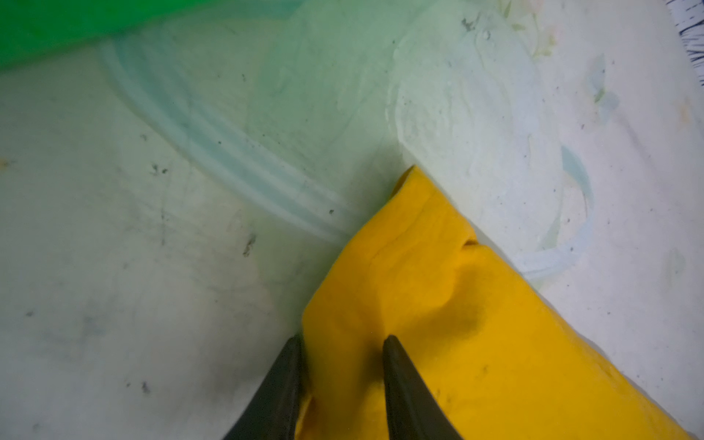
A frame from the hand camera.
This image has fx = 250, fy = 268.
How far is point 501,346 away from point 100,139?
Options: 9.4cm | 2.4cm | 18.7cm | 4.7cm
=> 18.7cm
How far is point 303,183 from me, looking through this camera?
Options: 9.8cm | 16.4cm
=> 9.8cm
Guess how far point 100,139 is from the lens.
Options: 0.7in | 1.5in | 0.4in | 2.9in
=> 2.9in
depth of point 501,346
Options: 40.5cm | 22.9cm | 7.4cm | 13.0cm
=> 13.0cm
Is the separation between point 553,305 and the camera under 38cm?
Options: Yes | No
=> Yes
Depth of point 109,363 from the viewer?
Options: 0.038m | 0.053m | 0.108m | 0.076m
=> 0.076m
